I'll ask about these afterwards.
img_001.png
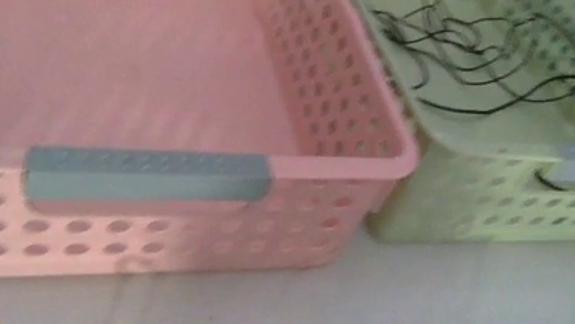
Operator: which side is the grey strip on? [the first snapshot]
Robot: Left.
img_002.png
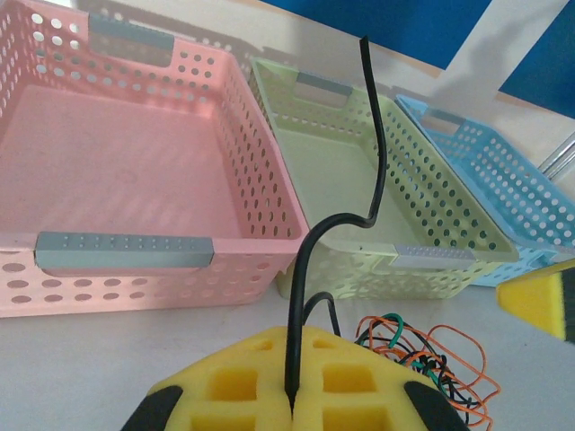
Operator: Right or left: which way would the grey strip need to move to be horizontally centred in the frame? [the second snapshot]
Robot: Right.
